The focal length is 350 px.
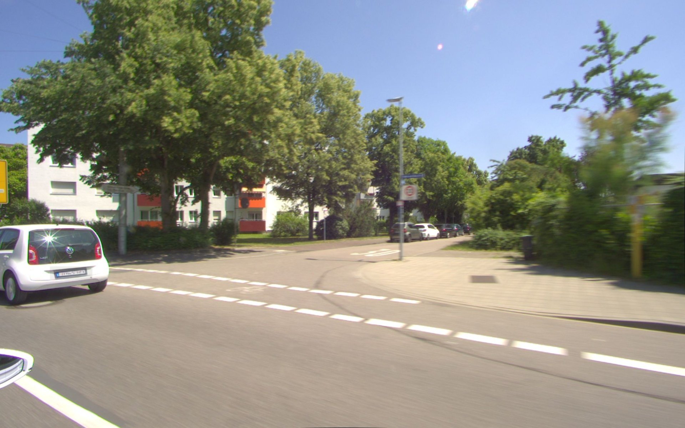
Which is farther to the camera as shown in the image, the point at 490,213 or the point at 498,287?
the point at 490,213

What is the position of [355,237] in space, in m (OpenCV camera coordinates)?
(1.17, 1.49, 32.86)

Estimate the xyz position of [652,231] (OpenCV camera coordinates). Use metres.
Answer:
(7.54, 0.25, 8.53)

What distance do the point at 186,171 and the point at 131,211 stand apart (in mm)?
20662

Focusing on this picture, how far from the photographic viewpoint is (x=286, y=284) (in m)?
8.85

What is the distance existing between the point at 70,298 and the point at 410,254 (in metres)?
14.6

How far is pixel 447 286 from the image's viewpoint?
28.0 ft

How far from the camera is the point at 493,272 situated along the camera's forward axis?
34.1ft

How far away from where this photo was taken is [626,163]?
30.1 ft

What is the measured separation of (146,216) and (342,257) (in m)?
30.1

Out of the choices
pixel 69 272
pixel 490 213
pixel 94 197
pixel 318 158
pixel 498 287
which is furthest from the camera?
pixel 94 197

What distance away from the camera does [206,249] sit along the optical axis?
17.5m

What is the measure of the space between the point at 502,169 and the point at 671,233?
824 inches

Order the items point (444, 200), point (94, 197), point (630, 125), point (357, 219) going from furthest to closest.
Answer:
point (444, 200)
point (94, 197)
point (357, 219)
point (630, 125)

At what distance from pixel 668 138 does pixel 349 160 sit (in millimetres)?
21080

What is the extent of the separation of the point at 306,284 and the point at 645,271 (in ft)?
26.6

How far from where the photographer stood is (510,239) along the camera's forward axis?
18.7 meters

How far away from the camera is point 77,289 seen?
782cm

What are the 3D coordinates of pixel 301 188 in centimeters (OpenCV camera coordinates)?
(-370, -275, 3104)

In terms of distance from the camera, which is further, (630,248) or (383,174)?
(383,174)

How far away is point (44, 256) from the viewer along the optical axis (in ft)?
20.9

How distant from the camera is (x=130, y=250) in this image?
1720 centimetres

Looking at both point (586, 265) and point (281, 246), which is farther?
point (281, 246)
